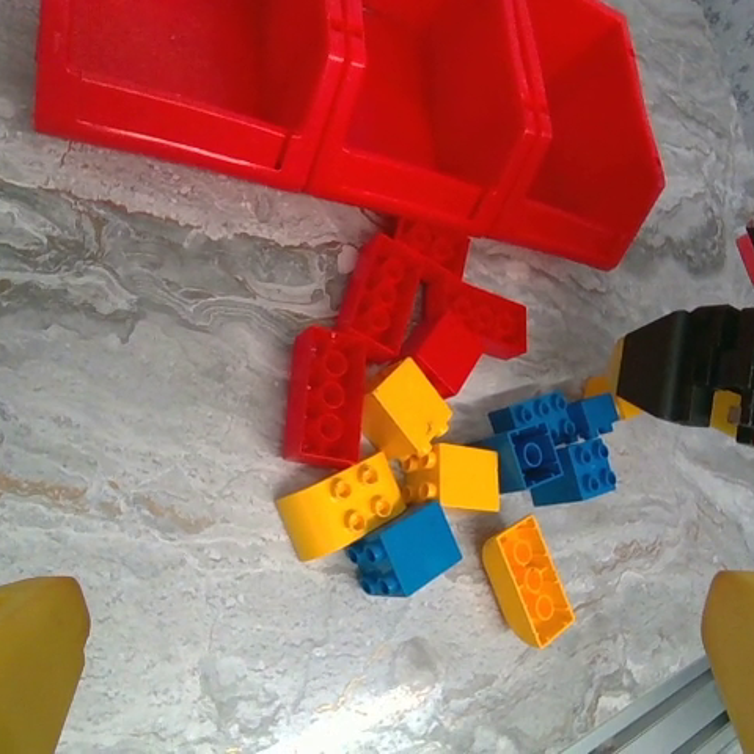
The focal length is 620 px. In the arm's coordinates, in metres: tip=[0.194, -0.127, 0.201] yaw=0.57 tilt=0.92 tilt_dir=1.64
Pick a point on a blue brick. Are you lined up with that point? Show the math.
Blue brick: at (412, 550)
Where the gripper would land, going straight down: (138, 595)
Gap right in the picture ≈ 0.114 m
Gap up in the picture ≈ 0.019 m
Picture right, in the arm's axes = (cos(yaw), sin(yaw)) = (cos(0.57), sin(0.57)) = (0.842, 0.540)
Picture up, in the arm's axes = (-sin(yaw), cos(yaw)) = (-0.540, 0.842)
Move = gap right × picture right + gap up × picture up = 0.114 × (0.842, 0.540) + 0.019 × (-0.540, 0.842) = (0.086, 0.078) m
Goal = tip + move = (0.194, -0.127) + (0.086, 0.078) = (0.280, -0.049) m
Length of the move = √(0.086² + 0.078²) = 0.116 m
Lined up (within 0.02 m)? 0.116 ≥ 0.02, so no
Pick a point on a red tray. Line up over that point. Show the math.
Red tray: at (220, 85)
Where the gripper would land, going straight down: (138, 595)
Gap right in the picture ≈ 0.010 m
Gap up in the picture ≈ 0.258 m
Picture right, in the arm's axes = (cos(yaw), sin(yaw)) = (cos(0.57), sin(0.57)) = (0.842, 0.540)
Picture up, in the arm's axes = (-sin(yaw), cos(yaw)) = (-0.540, 0.842)
Move = gap right × picture right + gap up × picture up = 0.010 × (0.842, 0.540) + 0.258 × (-0.540, 0.842) = (-0.131, 0.223) m
Goal = tip + move = (0.194, -0.127) + (-0.131, 0.223) = (0.063, 0.096) m
Length of the move = √((-0.131)² + 0.223²) = 0.259 m
Already lined up (within 0.02 m)? 0.259 ≥ 0.02, so no
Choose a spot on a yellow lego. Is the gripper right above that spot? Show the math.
Yellow lego: at (520, 569)
Where the gripper would land, going straight down: (138, 595)
Gap right in the picture ≈ 0.194 m
Gap up in the picture ≈ 0.012 m
Picture right, in the arm's axes = (cos(yaw), sin(yaw)) = (cos(0.57), sin(0.57)) = (0.842, 0.540)
Picture up, in the arm's axes = (-sin(yaw), cos(yaw)) = (-0.540, 0.842)
Move = gap right × picture right + gap up × picture up = 0.194 × (0.842, 0.540) + 0.012 × (-0.540, 0.842) = (0.157, 0.115) m
Goal = tip + move = (0.194, -0.127) + (0.157, 0.115) = (0.351, -0.012) m
Length of the move = √(0.157² + 0.115²) = 0.195 m
Lined up (within 0.02 m)? 0.195 ≥ 0.02, so no
